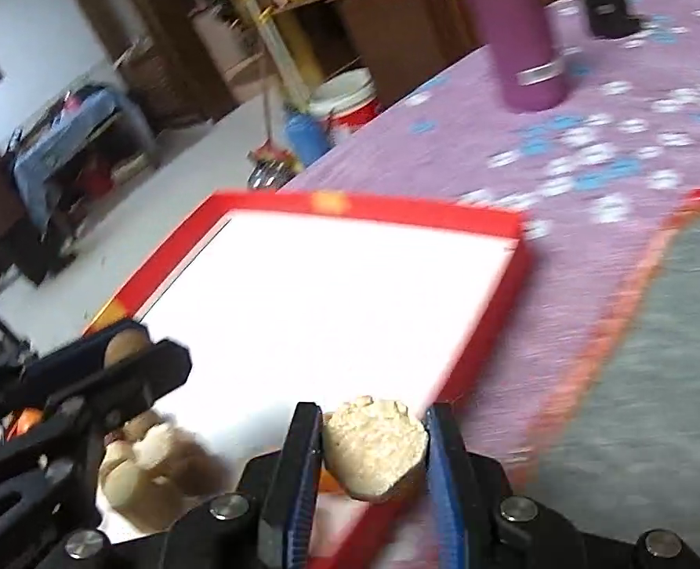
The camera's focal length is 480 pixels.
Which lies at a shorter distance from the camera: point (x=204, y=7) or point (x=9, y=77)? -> Point (x=9, y=77).
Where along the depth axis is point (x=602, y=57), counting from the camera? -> 40 cm.
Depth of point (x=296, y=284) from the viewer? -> 30 cm.
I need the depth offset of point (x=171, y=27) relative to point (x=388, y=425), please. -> 303 cm.
